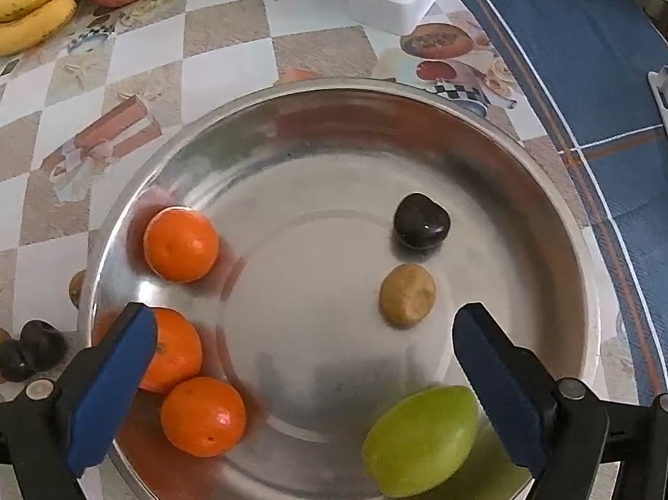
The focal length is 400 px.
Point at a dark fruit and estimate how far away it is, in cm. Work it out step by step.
Position in the image: (420, 221)
Edge pixels: (396, 209), (443, 241)
Size in the image = sqrt((443 - 396)^2 + (241 - 209)^2) = 57 px
Real size: about 2.7 cm
Distance = focal length * real size / size in the image = 400 * 2.7 / 57 = 18.9 cm
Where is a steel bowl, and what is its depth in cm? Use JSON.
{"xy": [323, 155], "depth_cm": 21.5}
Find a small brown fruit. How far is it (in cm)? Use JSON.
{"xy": [407, 294], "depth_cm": 15.9}
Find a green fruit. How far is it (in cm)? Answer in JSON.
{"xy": [420, 439], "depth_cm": 12.1}
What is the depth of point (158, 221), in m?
0.180
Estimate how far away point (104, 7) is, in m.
0.338
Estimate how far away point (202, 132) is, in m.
0.199
